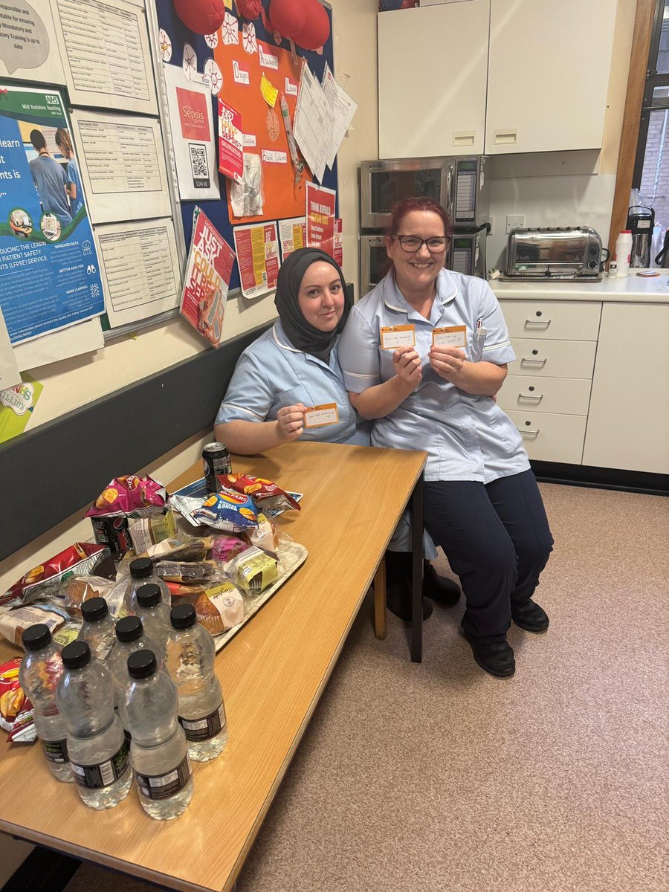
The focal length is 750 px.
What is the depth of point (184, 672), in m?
1.00
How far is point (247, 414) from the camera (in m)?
1.76
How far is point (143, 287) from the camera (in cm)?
154.5
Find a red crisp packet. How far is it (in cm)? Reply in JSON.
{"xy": [128, 496], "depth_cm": 130.3}
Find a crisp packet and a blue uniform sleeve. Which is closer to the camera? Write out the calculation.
Crisp packet: at (259, 490), depth: about 141.0 cm
Blue uniform sleeve: at (358, 354), depth: about 179.9 cm
Compare the depths: 141.0 < 179.9
Closer: crisp packet
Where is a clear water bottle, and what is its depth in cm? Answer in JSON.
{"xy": [157, 739], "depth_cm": 91.9}
